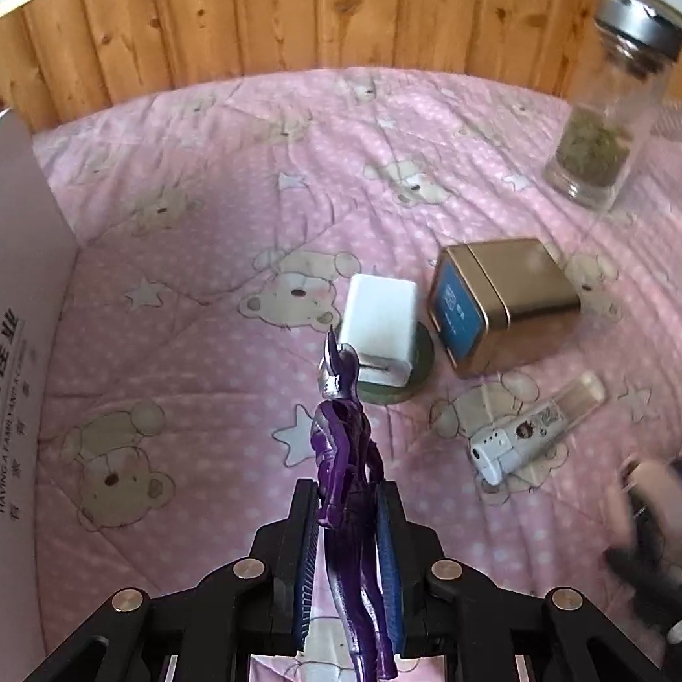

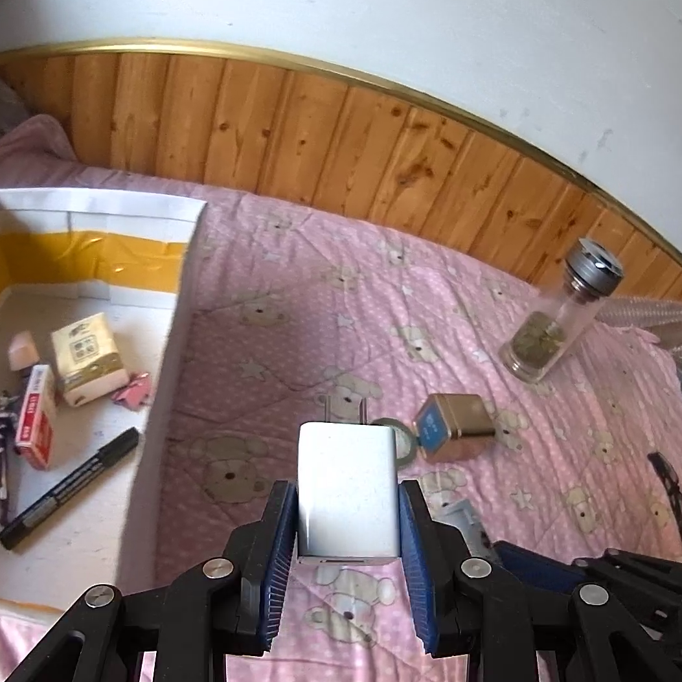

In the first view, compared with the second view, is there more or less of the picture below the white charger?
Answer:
more
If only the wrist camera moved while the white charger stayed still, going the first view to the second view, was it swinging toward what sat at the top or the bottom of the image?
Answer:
the top
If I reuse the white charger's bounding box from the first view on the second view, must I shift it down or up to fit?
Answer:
down
